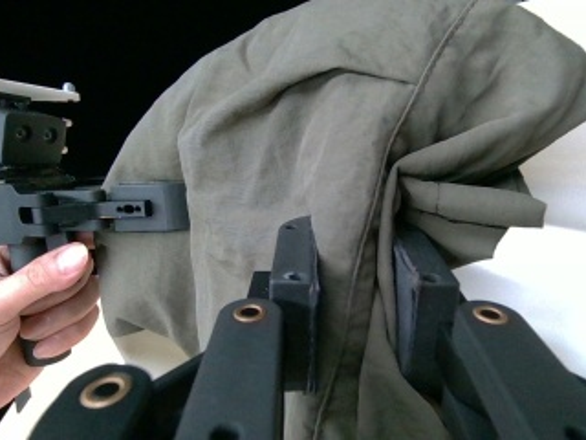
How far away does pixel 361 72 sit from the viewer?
0.304 feet

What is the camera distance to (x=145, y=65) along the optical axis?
1062 millimetres

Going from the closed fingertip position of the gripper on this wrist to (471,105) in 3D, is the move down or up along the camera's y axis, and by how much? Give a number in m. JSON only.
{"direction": "up", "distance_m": 0.033}

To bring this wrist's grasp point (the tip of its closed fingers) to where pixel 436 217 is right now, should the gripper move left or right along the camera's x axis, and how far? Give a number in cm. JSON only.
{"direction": "right", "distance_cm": 2.2}

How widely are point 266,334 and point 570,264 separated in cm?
17.9

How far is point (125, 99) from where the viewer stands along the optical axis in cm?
105.2

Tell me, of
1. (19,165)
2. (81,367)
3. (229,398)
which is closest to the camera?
(229,398)

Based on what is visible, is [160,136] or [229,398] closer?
[229,398]

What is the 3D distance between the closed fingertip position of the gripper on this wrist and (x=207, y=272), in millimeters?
67

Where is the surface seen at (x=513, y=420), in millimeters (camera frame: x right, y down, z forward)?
(27, 25, 48)

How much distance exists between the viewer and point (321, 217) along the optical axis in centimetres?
8.9

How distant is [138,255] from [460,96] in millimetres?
184

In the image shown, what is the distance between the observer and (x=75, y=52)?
3.195 ft

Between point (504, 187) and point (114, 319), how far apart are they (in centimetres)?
21.9

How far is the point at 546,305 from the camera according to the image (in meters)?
0.180

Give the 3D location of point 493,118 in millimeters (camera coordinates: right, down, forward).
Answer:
(45, -23, 88)

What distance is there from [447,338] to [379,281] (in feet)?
0.064

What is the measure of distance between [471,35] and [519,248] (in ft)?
0.493

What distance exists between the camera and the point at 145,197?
0.201m

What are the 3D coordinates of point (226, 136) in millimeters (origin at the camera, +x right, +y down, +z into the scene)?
(-22, -27, 132)

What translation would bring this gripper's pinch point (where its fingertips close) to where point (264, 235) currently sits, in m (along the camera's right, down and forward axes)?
(-0.021, -0.002, 0.005)

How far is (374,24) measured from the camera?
0.313 feet

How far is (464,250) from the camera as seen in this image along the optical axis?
0.310 ft

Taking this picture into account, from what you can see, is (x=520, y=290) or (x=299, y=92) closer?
(x=299, y=92)

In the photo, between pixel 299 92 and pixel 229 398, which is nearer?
pixel 229 398

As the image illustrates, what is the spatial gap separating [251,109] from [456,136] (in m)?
0.061

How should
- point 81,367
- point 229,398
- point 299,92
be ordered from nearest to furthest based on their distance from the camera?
point 229,398, point 299,92, point 81,367
